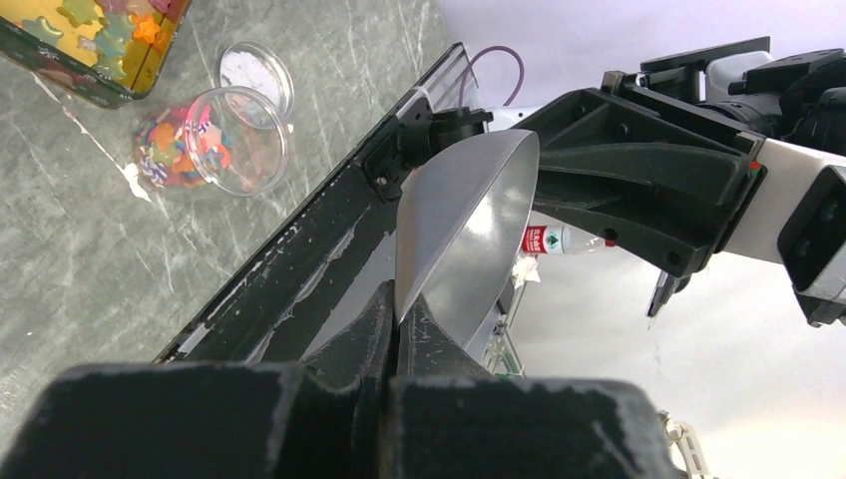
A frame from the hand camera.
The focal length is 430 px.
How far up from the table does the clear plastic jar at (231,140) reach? 4.3 centimetres
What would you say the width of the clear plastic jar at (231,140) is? 9.0 centimetres
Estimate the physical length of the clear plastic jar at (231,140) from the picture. 14.9 centimetres
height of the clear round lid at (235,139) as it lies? 3.0 centimetres
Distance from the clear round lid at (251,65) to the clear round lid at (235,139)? 8.3 centimetres
